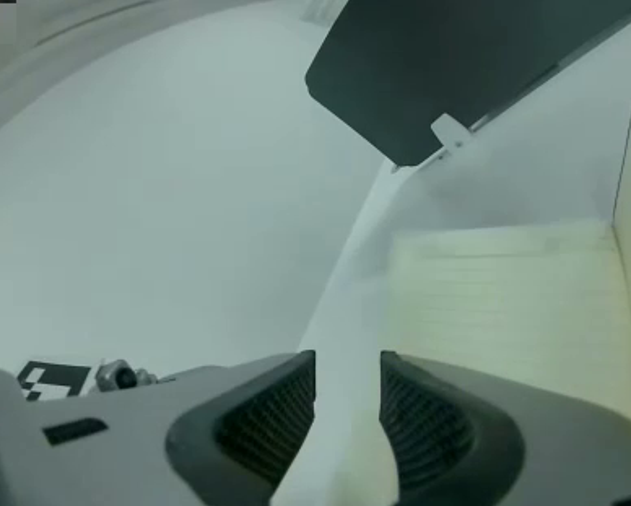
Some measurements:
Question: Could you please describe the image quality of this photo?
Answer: The photo is soft and hazy, with a slight greenish tint.

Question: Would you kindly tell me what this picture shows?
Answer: A two-fingered gripper points towards pale surfaces, with a dark flat panel at the top and a pale yellowish, faintly lined area on the right.

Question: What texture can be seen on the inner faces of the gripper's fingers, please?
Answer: A ridged, grid-like texture

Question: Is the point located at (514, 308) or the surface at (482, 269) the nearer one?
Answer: the point located at (514, 308)

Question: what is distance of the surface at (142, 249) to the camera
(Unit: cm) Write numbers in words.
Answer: fifty-two centimetres

